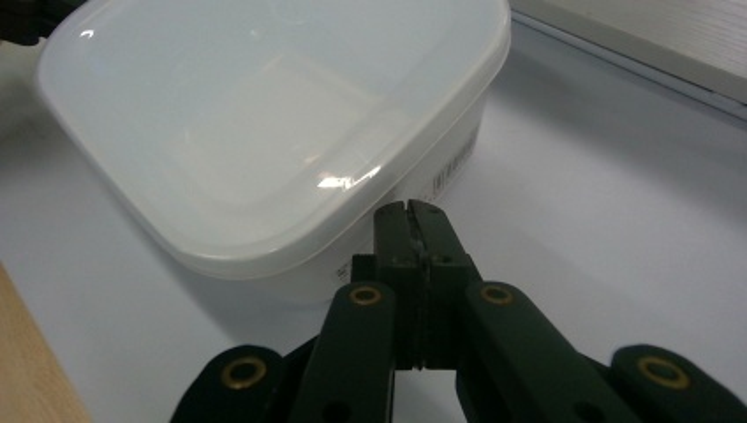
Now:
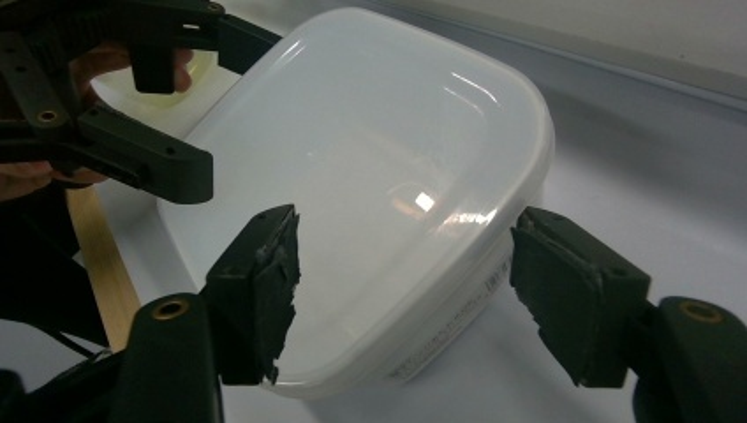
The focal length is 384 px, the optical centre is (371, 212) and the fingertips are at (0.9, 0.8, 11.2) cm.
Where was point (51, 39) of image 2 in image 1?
out of view
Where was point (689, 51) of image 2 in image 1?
[597, 10]
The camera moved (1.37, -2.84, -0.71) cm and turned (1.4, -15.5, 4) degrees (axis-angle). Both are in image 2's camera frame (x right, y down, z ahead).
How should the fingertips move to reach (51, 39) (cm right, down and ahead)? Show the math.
Same point in image 1: out of view, so can't triangulate
Depth ≈ 13.9 cm
Right of the camera = (x - centre x) × depth / focal length = (51 - 371) × 13.9 / 384 = -11.6 cm
Down from the camera = (y - centre y) × depth / focal length = (39 - 212) × 13.9 / 384 = -6.3 cm
Offset = (right, down, depth) - fingertips = (-11.6, -6.3, 13.9) - (0.9, 0.8, 11.2) = (-12.5, -7.1, 2.7) cm
If I closed now, would that point be between the fingertips? no
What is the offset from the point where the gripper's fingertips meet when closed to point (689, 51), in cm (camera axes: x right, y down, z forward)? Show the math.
Same point in image 1: (597, 10)
Lens distortion: small
Without the rotation = (597, 10) rotated by (-1.4, 15.5, -4) degrees = (743, -45)
Disparity in y = -45 - 51 = -96 px
Pixels from centre = -45 - 212 = -257 px
Depth = (focal length × move down - pixels from centre × move ahead) / disparity = (384 × (-2.84) - (-257) × (-0.71)) / (-96) = (-1090.56 - 182.47) / (-96) = -1273.03 / (-96) = 13.3 cm
Right of the camera ≈ 11.2 cm
Down from the camera ≈ -5.6 cm
Offset = (right, down, depth) - fingertips = (11.2, -5.6, 13.3) - (0.9, 0.8, 11.2) = (10.3, -6.4, 2.1) cm
If I closed now, would that point be between the fingertips? no
